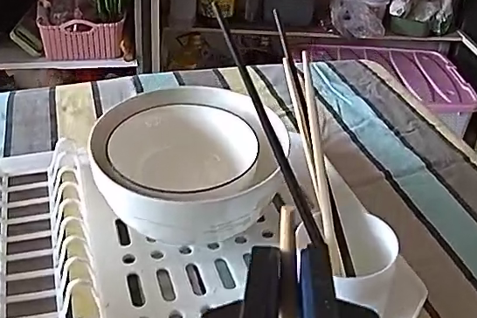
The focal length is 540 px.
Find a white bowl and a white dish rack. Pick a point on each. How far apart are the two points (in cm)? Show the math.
White bowl: pixel (174, 166), depth ≈ 42.2 cm
White dish rack: pixel (19, 287), depth ≈ 34.7 cm
Difference across the image ≈ 13.7 cm
Depth difference = 42.2 - 34.7 = 7.5 cm
Total distance = sqrt(difference across the image^2 + depth difference^2) = sqrt(13.7^2 + 7.5^2) = 15.6 cm
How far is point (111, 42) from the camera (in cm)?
126.4
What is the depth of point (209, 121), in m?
0.45
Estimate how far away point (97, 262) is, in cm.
38.2
